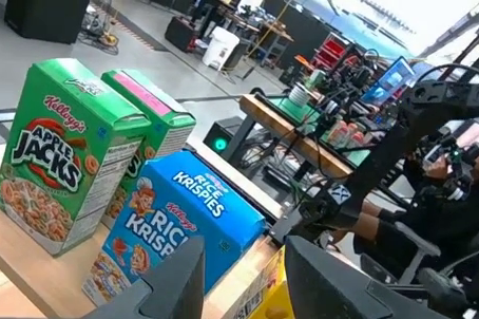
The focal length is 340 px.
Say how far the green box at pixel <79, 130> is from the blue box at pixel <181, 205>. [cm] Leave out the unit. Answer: 8.6
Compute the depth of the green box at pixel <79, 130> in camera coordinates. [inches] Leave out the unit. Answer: 8.6
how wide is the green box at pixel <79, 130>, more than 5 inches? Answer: No
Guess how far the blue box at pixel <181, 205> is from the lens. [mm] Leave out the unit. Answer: 192
